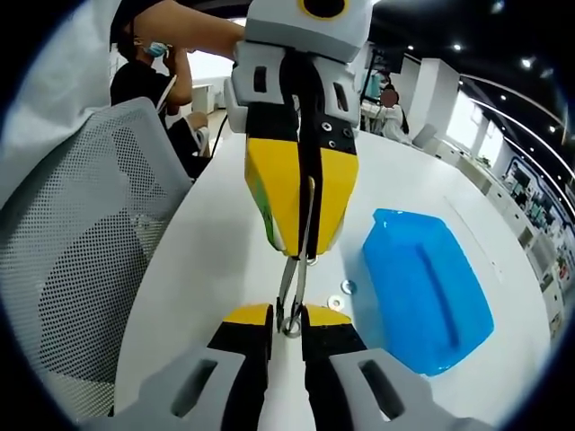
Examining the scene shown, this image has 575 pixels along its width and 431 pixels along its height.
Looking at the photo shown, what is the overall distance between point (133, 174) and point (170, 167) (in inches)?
2.30

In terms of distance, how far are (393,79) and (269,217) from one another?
15.336 ft

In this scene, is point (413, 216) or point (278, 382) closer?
point (278, 382)

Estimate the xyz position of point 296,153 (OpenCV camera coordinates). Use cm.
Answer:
(0.2, -2.7, 7.4)

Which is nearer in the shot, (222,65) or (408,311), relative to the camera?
(408,311)

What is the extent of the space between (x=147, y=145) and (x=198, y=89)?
3998 millimetres

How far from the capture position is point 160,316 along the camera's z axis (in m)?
0.12

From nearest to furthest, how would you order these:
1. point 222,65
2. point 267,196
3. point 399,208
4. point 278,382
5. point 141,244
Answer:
point 267,196, point 278,382, point 141,244, point 399,208, point 222,65

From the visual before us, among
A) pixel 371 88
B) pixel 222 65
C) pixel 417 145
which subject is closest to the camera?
pixel 371 88

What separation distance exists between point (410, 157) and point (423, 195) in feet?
1.04

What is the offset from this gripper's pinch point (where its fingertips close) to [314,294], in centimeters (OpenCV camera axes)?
(1.8, 0.6, 3.7)

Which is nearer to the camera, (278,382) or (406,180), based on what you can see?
(278,382)

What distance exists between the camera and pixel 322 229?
0.244ft

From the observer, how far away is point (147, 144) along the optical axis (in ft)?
0.60

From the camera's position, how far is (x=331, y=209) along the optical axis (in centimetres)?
7.6

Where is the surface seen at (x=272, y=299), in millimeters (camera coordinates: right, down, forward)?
(-15, 69, 153)

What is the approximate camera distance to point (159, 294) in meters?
0.13

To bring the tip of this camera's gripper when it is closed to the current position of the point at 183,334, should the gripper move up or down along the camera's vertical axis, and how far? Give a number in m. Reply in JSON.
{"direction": "down", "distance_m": 0.029}

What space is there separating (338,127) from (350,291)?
145 mm

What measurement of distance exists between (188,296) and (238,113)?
0.482 ft

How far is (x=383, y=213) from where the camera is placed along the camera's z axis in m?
0.18

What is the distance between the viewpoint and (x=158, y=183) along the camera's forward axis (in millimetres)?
213

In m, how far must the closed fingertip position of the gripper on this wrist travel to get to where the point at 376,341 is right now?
0.09

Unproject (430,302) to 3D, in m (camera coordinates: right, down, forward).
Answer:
(0.161, 0.095, 0.159)

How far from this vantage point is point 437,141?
2.65 metres

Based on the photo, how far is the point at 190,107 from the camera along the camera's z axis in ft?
8.73

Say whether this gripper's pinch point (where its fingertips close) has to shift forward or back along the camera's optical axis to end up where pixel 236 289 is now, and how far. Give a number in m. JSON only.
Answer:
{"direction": "forward", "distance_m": 0.029}
